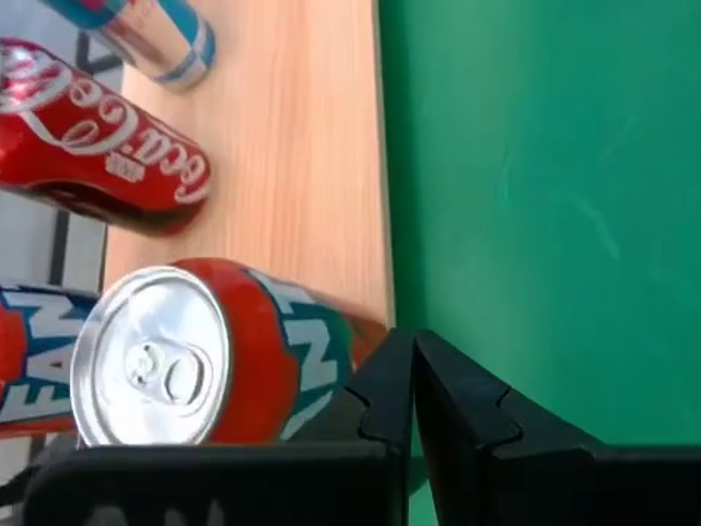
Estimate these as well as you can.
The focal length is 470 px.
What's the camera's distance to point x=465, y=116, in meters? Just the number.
0.275
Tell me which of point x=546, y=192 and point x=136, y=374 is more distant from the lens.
point x=546, y=192
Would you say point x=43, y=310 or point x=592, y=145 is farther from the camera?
point x=592, y=145
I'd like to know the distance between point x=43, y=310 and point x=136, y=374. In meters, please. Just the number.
0.091
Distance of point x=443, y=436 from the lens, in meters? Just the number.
0.076
